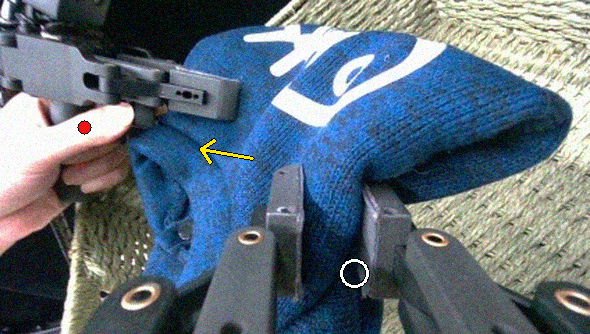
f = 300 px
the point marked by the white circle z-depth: 8.9cm
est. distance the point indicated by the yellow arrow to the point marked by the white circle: 13.5cm
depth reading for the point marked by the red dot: 17.4cm
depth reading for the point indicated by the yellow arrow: 19.1cm
